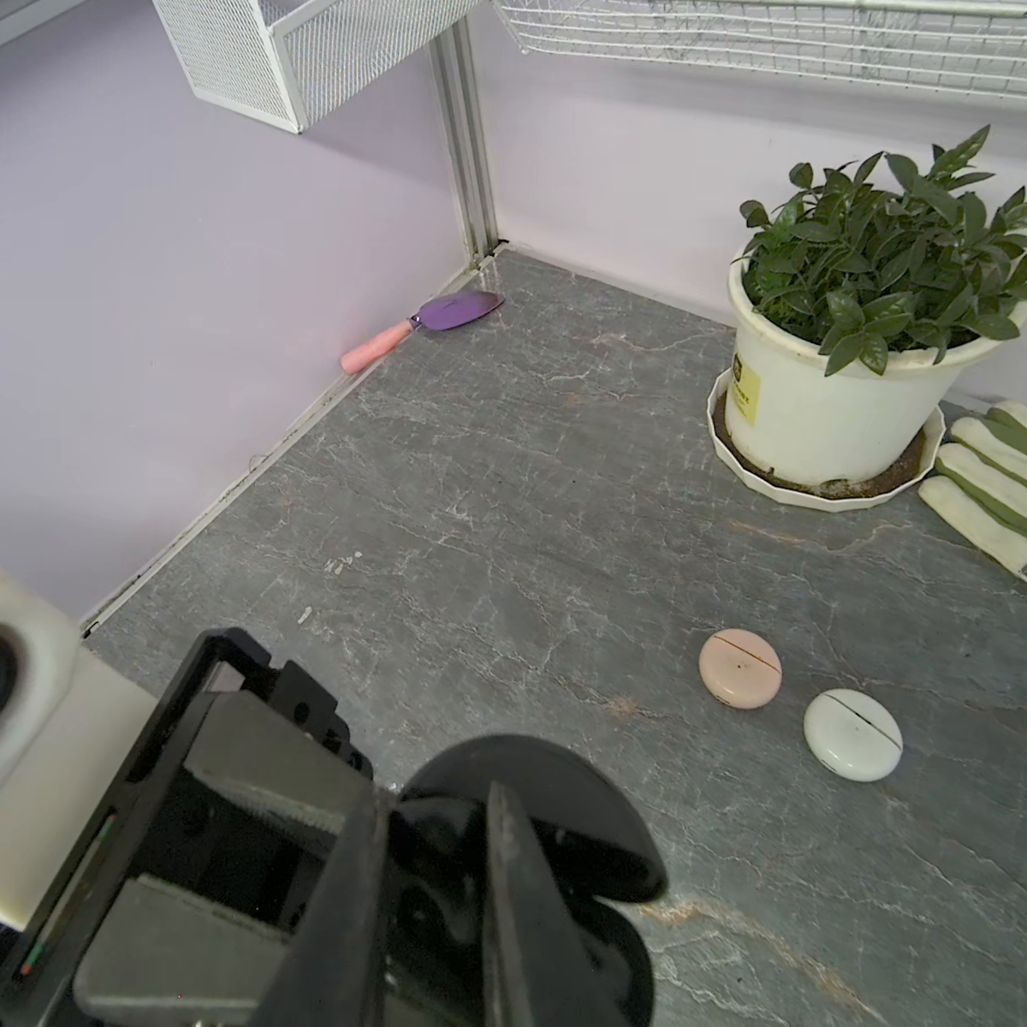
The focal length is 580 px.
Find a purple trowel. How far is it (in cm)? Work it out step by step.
Pixel: (459, 308)
Opposite edges: (340, 361), (492, 292)
Size in the image = sqrt((492 - 340)**2 + (361 - 292)**2) = 167 px
Real size ~ 19.6 cm
Depth = focal length * real size / size in the image = 580 * 19.6 / 167 = 68.1 cm
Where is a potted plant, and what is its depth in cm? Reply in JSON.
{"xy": [881, 287], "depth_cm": 35.4}
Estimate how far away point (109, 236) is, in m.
0.479
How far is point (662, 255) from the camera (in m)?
0.615
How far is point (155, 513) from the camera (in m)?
0.602
